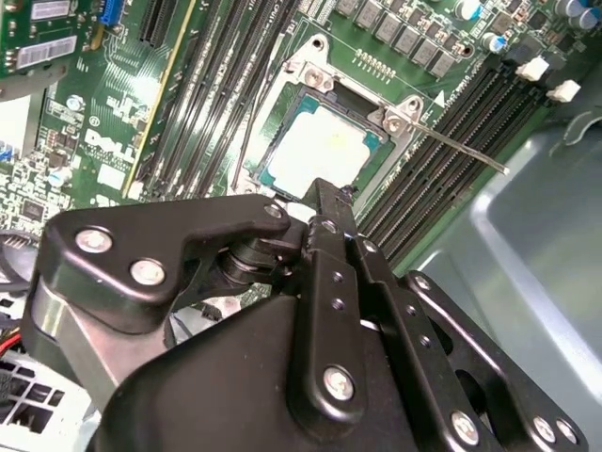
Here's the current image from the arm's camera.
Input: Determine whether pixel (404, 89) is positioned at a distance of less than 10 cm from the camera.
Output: No
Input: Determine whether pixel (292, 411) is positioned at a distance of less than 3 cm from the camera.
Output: No
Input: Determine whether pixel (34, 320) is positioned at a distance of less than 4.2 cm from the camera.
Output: No
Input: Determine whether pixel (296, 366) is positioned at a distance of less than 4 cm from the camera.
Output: No
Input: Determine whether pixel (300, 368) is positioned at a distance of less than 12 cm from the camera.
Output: Yes
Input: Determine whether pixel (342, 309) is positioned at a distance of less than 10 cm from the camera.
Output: Yes
